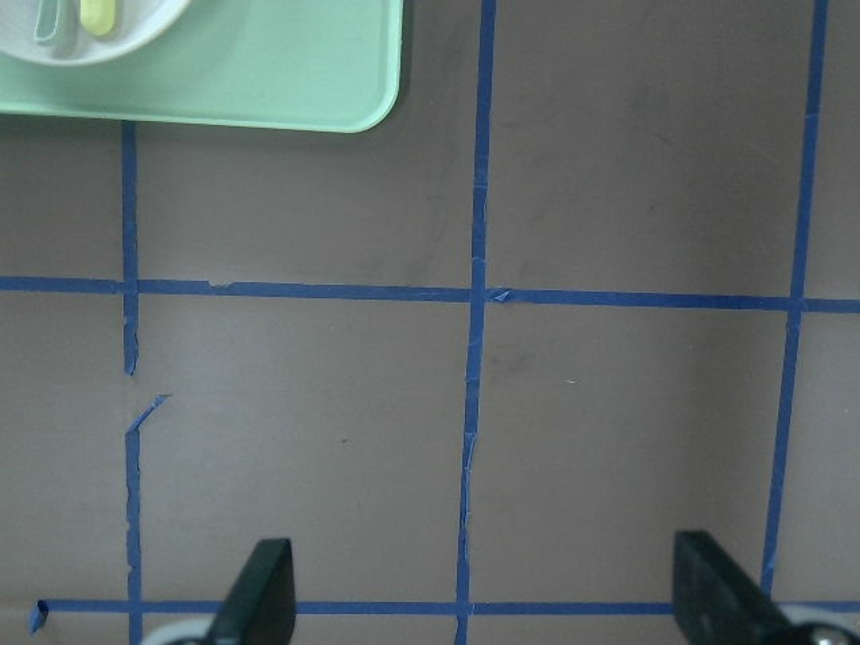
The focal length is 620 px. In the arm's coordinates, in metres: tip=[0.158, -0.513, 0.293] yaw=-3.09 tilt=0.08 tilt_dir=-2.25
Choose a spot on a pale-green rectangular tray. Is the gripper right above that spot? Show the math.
Pale-green rectangular tray: pixel (258, 63)
Where the gripper would land: (432, 386)
Offset right in the picture ≈ -0.114 m
Offset up in the picture ≈ 0.223 m
Picture right, in the arm's axes = (cos(yaw), sin(yaw)) = (cos(-3.09), sin(-3.09)) = (-0.999, -0.052)
Picture up, in the arm's axes = (-sin(yaw), cos(yaw)) = (0.052, -0.999)
Move = offset right · picture right + offset up · picture up = -0.114 · (-0.999, -0.052) + 0.223 · (0.052, -0.999) = (0.125, -0.217) m
Goal = tip + move = (0.158, -0.513) + (0.125, -0.217) = (0.283, -0.730) m
Length of the move = √(0.125² + (-0.217)²) = 0.250 m
Lined up (within 0.02 m)? 0.250 ≥ 0.02, so no
